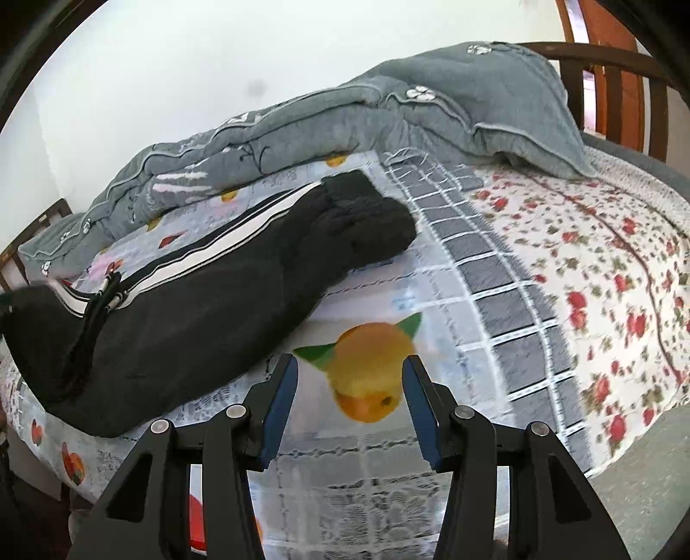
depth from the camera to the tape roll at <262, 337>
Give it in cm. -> not visible
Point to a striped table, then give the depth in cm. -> not in view
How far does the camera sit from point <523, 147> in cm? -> 30.4
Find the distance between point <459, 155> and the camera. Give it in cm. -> 41.3
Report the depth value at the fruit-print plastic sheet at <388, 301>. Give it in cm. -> 18.6
